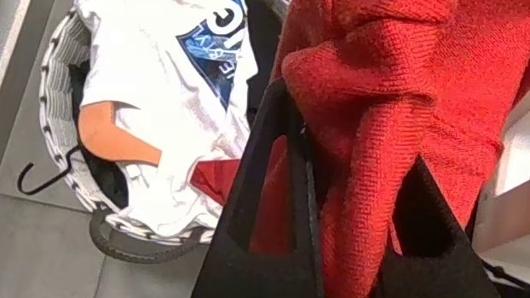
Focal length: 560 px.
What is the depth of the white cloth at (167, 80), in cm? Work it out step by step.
Real size ≈ 21.1 cm
Endpoints: (85, 85), (251, 76)
Apparent size = √((251 - 85)² + (85 - 76)²) = 166 px
Depth = focal length × real size / apparent size = 560 × 21.1 / 166 = 71.2 cm
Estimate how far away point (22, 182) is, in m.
1.04
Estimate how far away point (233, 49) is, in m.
0.71
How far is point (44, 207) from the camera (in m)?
1.03
